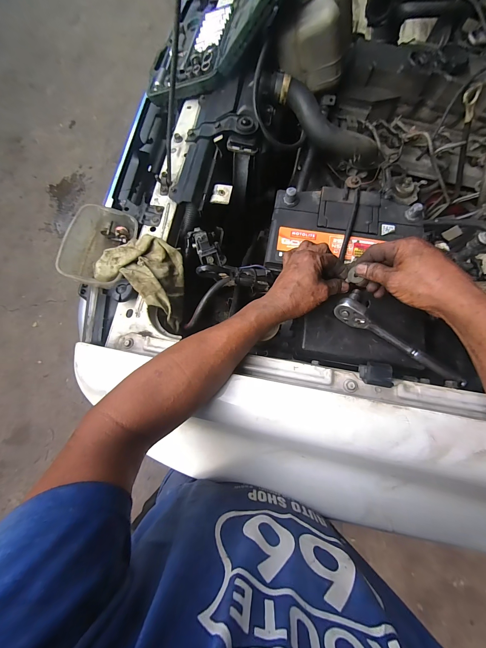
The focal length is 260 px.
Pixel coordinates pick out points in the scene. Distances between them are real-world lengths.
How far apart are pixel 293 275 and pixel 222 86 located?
0.482 metres

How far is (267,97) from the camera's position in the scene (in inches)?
19.90

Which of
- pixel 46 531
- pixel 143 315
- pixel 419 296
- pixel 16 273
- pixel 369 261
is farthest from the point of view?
pixel 16 273

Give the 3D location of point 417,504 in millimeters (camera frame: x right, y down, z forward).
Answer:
(227, 235, 338)

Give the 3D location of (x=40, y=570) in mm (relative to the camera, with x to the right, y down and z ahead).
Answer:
(-115, 140, 147)

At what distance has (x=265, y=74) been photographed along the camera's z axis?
497mm

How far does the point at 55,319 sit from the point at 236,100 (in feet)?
4.720

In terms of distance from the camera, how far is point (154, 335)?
0.407m

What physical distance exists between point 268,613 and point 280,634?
0.015 m

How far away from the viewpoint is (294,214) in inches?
17.71

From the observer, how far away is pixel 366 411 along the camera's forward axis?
0.299m

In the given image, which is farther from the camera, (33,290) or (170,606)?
(33,290)

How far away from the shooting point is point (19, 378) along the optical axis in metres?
1.298

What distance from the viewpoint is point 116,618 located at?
0.152 meters

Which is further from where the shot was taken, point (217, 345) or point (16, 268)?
point (16, 268)

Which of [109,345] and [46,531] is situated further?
[109,345]

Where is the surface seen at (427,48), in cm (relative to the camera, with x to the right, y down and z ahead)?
(38.5, -57.4, 54.2)

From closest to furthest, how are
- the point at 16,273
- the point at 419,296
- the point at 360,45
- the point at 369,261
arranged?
the point at 419,296, the point at 369,261, the point at 360,45, the point at 16,273

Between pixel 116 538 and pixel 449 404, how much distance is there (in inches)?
14.38

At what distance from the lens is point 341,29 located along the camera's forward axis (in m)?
0.483

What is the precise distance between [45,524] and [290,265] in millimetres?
343

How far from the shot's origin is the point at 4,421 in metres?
1.217

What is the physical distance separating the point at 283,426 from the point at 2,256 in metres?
1.751
